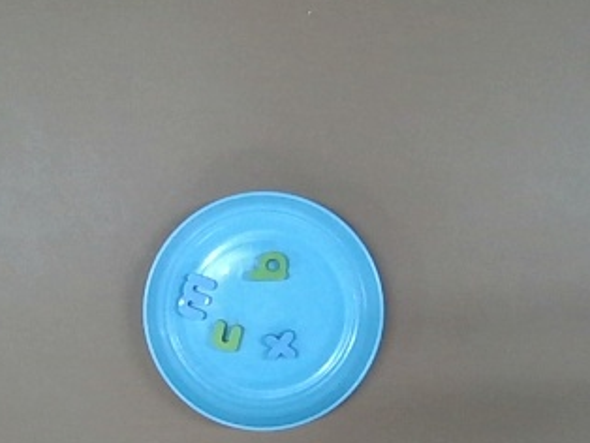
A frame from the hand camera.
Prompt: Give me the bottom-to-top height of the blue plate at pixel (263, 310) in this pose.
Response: 2.2 cm

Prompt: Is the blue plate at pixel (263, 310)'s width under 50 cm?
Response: yes

